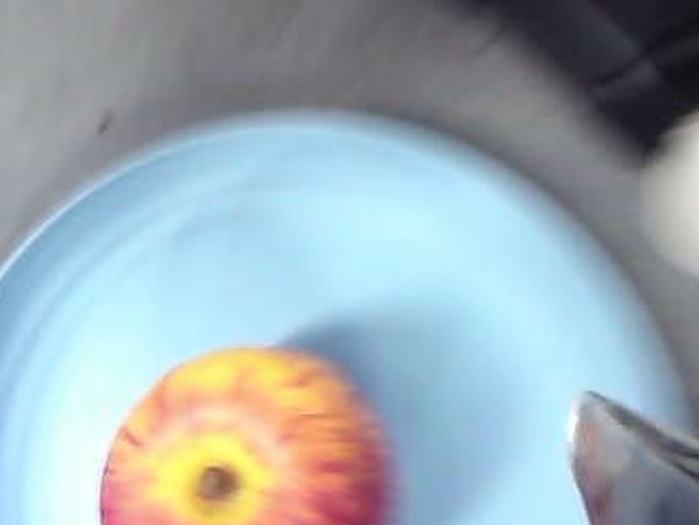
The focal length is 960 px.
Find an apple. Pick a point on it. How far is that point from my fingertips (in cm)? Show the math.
Where the fingertips would meet: at (246, 419), depth ≈ 13.4 cm
Apple: at (246, 483), depth ≈ 20.8 cm
Forward = object depth - fingertip depth = 20.8 - 13.4 = 7.4 cm
Right of the fingertips ≈ 0.0 cm
Down from the fingertips ≈ 2.8 cm
Straight-line distance = √(forward² + right² + down²) = √(7.4² + 0.0² + 2.8²) = 7.9 cm
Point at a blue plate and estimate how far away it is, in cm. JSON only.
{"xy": [365, 242], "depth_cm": 27.9}
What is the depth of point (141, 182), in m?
0.275
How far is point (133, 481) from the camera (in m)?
0.215
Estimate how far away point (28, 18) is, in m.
0.310
